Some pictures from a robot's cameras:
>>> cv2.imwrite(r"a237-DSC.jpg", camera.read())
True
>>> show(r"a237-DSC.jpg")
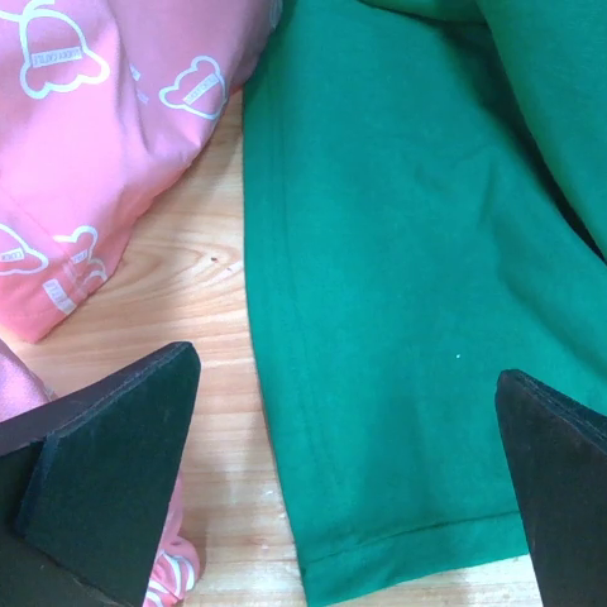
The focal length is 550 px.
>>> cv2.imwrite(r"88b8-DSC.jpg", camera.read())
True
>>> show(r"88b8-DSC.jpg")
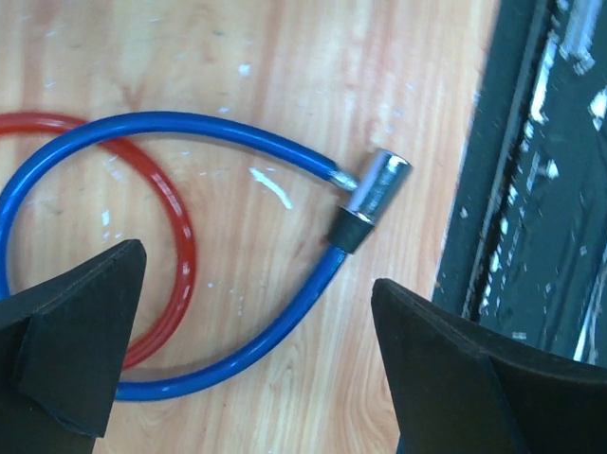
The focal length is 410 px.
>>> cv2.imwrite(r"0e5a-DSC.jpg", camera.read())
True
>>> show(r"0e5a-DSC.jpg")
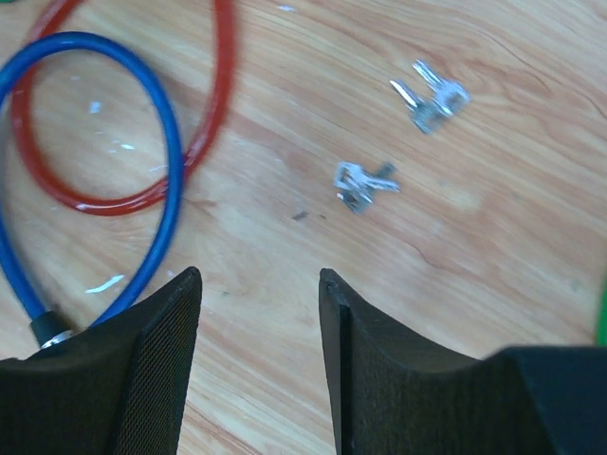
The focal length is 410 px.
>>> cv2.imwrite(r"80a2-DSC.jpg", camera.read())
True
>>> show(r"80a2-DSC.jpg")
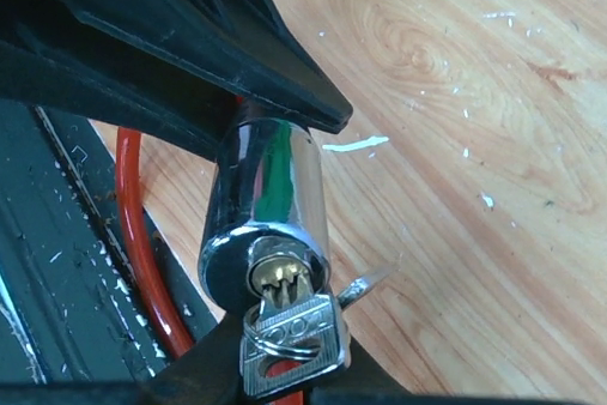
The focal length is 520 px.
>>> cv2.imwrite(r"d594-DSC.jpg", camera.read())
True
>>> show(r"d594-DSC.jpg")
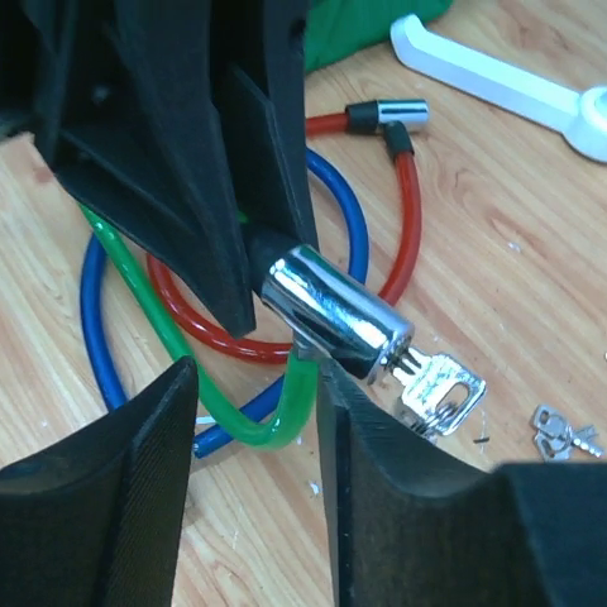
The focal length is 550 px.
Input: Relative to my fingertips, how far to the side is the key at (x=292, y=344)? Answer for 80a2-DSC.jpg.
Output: Right 0.1 inches
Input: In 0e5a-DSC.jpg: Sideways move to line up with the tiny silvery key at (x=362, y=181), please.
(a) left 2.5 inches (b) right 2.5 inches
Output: b
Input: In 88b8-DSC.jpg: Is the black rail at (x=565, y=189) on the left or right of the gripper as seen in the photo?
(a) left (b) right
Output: b
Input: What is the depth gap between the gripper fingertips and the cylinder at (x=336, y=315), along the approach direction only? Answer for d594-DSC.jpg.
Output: 0.3 inches
